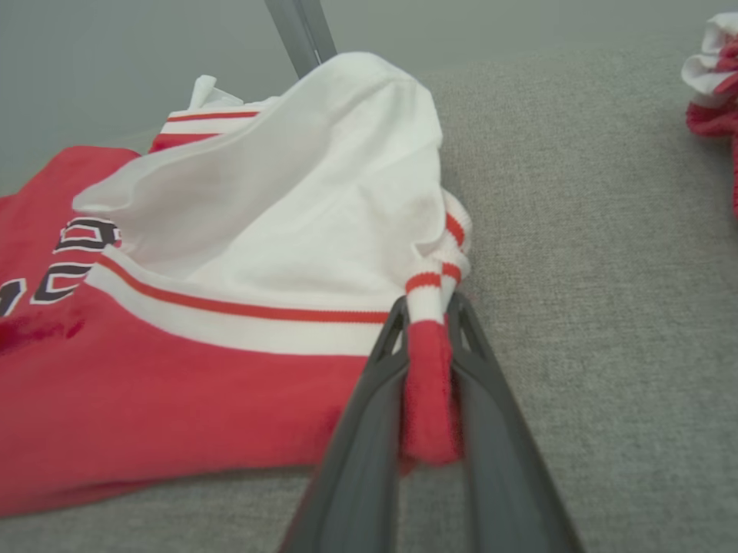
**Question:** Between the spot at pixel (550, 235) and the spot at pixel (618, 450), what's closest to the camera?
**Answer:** spot at pixel (618, 450)

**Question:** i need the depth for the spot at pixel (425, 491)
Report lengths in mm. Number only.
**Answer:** 97

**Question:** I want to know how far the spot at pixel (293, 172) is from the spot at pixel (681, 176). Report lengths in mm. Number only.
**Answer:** 154

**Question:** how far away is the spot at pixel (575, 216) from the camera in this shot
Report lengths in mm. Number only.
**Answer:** 137

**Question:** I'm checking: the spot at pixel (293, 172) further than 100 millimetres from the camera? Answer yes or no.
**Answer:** yes

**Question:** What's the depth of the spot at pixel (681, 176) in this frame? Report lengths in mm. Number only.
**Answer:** 135

